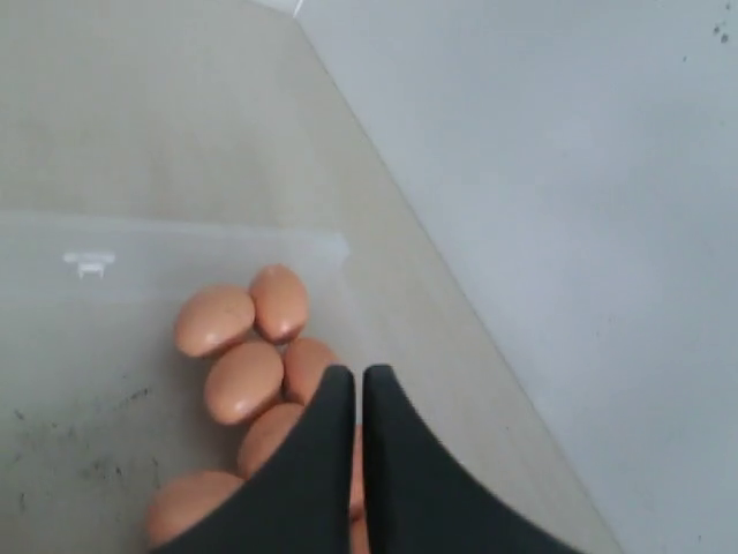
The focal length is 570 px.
Is the spot at pixel (717,263) nearer the camera than the spot at pixel (464,55), or is it the reverse?
=> The spot at pixel (717,263)
Is the spot at pixel (300,371) nearer the camera than the spot at pixel (714,264), or is it the reverse?
=> The spot at pixel (300,371)
Is the spot at pixel (292,312) nearer the camera than the spot at pixel (575,31), or is it the reverse?
=> The spot at pixel (292,312)
